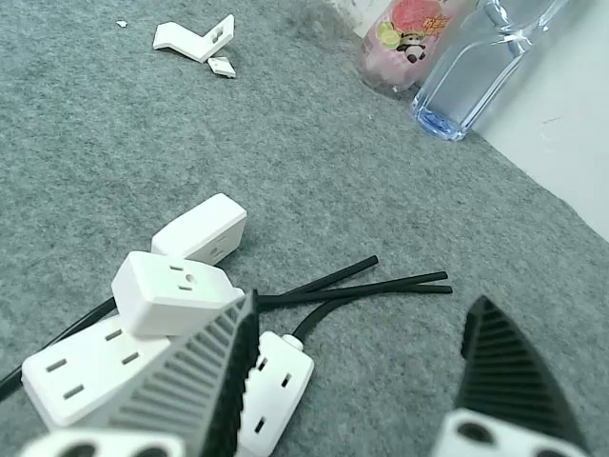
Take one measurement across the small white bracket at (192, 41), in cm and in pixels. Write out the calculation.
Actual span ≈ 5.1 cm
Opposite edges: (153, 46), (233, 36)
Span in pixels = √((233 - 153)² + (46 - 36)²) = 81 px
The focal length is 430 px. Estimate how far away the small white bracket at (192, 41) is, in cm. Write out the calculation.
Depth = focal length · actual span / span in pixels = 430 · 5.1 / 81 = 27.1 cm
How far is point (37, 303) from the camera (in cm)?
16.2
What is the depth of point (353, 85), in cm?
33.5
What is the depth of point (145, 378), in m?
0.087
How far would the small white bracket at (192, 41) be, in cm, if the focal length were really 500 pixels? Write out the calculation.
Depth = focal length · actual span / span in pixels = 500 · 5.1 / 81 = 31.5 cm
